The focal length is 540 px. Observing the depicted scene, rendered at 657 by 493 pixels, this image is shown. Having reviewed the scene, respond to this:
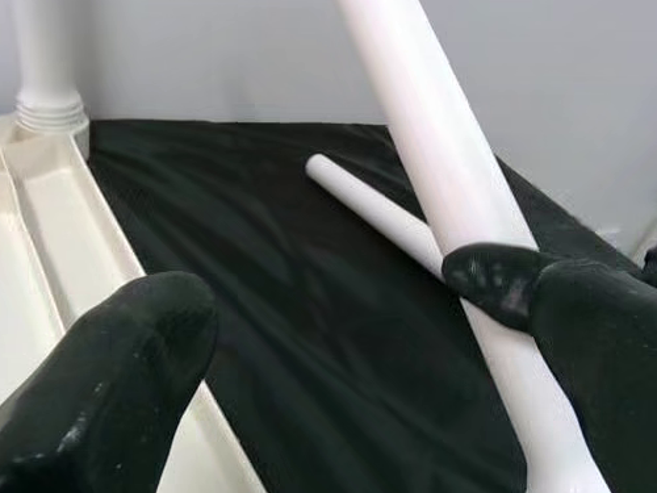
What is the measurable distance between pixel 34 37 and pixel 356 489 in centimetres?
37.2

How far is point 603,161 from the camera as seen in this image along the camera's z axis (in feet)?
2.800

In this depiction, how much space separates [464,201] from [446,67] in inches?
2.09

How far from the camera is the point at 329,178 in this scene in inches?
18.96

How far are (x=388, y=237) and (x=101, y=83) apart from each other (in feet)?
0.970

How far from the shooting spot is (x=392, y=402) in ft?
1.063

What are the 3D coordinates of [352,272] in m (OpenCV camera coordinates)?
(0.019, 0.021, 0.421)

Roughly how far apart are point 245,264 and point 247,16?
0.879 ft

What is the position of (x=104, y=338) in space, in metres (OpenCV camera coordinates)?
(-0.029, 0.012, 0.069)

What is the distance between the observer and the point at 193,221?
1.393 feet

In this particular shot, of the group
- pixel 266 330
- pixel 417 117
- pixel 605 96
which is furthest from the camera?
pixel 605 96

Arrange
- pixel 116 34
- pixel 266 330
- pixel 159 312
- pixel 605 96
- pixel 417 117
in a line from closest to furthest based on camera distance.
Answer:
pixel 159 312, pixel 417 117, pixel 266 330, pixel 116 34, pixel 605 96

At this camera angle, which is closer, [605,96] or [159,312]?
[159,312]

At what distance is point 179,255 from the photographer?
38.7 cm

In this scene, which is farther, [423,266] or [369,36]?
[423,266]

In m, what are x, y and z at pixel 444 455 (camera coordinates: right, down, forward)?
(0.066, 0.119, 0.301)

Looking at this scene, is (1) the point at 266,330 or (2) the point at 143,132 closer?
(1) the point at 266,330

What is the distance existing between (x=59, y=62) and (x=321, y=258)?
25.0 cm

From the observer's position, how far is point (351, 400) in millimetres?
319

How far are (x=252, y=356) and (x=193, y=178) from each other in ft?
0.684

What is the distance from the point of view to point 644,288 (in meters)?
0.078

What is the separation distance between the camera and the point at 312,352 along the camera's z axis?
344 millimetres

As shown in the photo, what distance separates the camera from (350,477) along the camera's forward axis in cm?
27.5
